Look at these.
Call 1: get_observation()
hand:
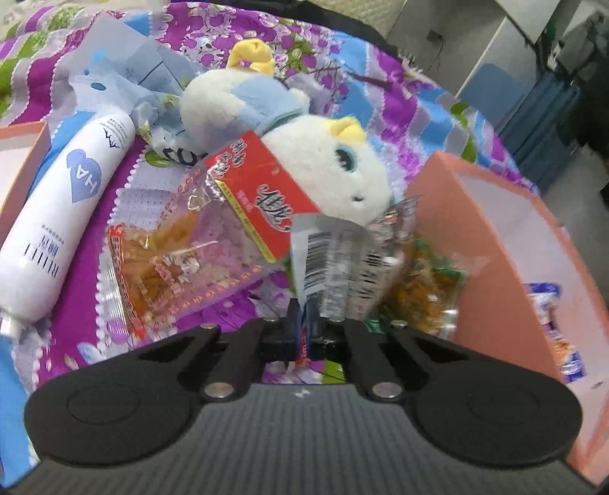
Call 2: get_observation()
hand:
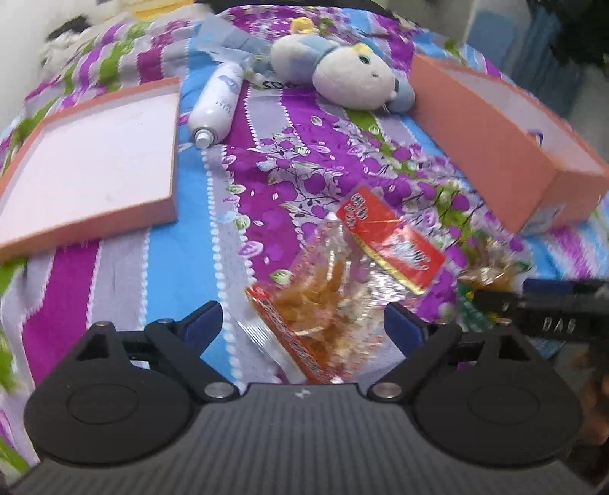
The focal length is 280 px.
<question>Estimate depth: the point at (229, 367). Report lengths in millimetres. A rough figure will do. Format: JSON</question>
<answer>{"result_mm": 179}</answer>
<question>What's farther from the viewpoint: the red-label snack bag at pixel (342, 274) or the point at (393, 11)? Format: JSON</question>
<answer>{"result": "point at (393, 11)"}</answer>
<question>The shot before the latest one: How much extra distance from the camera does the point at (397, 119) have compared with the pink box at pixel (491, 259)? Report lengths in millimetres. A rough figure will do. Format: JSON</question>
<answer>{"result_mm": 317}</answer>
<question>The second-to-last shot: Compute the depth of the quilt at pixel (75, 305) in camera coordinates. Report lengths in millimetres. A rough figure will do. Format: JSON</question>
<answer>{"result_mm": 155}</answer>
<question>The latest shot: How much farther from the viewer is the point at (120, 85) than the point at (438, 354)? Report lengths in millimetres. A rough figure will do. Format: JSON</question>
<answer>{"result_mm": 413}</answer>
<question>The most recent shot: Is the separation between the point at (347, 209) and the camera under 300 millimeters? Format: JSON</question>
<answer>{"result": true}</answer>
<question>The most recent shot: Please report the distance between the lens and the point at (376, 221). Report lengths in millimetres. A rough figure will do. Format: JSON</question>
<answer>{"result_mm": 248}</answer>
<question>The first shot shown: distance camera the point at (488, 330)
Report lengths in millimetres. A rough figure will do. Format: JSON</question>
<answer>{"result_mm": 188}</answer>
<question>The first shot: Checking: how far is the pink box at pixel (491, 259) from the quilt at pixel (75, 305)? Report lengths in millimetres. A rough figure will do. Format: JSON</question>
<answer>{"result_mm": 324}</answer>
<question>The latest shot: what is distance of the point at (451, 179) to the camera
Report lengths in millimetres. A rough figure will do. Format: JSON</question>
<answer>{"result_mm": 355}</answer>
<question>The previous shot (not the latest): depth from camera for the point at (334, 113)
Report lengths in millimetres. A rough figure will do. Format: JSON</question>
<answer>{"result_mm": 447}</answer>
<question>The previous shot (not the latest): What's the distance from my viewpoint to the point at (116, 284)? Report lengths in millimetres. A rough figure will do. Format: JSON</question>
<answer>{"result_mm": 179}</answer>
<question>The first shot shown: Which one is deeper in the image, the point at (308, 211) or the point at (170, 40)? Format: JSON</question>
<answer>{"result": "point at (170, 40)"}</answer>
